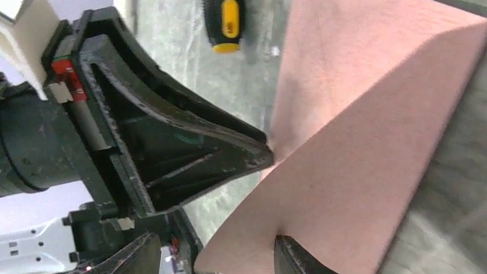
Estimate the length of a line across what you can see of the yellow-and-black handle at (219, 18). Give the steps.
Real span ≈ 2.5 cm
Edges: (204, 18), (244, 18)
Span in pixels = 244 - 204 = 40 px
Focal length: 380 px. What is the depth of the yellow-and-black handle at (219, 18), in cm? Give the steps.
Distance from the camera = focal length * real span / span in pixels = 380 * 2.5 / 40 = 23.8 cm
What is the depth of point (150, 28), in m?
0.50
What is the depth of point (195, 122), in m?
0.21
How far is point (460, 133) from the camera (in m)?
0.12
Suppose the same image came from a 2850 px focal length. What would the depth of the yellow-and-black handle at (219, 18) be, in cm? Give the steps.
Distance from the camera = focal length * real span / span in pixels = 2850 * 2.5 / 40 = 178.1 cm
